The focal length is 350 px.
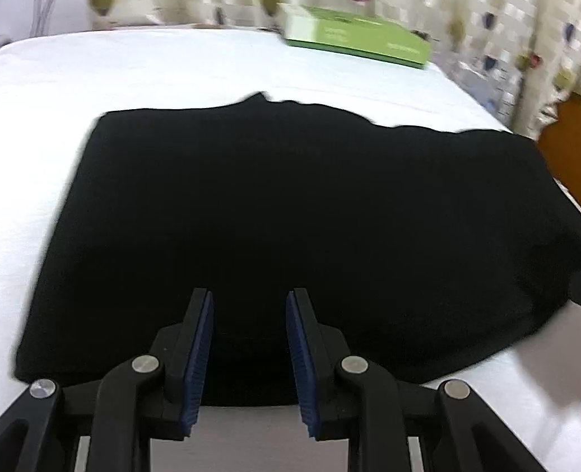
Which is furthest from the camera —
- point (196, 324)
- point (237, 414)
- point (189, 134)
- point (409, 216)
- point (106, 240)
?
point (189, 134)

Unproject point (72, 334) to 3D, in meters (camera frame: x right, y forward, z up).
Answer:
(-0.089, 0.119, -0.043)

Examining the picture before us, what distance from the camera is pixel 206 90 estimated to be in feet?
0.996

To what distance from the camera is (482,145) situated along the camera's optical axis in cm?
28.0

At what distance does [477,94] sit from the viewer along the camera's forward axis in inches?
25.64

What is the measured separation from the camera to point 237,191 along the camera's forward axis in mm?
200

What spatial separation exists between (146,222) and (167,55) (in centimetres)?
28.9

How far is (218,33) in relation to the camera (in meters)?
0.441

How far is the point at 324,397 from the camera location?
7.6cm

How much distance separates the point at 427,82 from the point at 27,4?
768mm

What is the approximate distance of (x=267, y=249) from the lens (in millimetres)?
176

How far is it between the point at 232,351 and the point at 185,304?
30 mm

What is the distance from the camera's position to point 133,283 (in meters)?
0.145

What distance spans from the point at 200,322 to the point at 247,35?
483 millimetres

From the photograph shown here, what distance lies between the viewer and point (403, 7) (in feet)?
1.965

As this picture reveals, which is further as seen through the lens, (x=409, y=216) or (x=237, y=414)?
(x=409, y=216)

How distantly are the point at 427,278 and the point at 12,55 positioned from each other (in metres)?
0.568

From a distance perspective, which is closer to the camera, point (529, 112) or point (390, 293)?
point (390, 293)

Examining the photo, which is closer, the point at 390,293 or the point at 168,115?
the point at 390,293

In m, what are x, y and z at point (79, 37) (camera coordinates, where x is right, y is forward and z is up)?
(-0.310, 0.383, 0.297)

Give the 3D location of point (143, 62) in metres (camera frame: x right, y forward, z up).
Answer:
(-0.165, 0.332, 0.198)

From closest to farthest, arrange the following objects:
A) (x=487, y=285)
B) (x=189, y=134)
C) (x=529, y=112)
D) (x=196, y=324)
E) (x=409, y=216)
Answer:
(x=196, y=324), (x=487, y=285), (x=409, y=216), (x=189, y=134), (x=529, y=112)
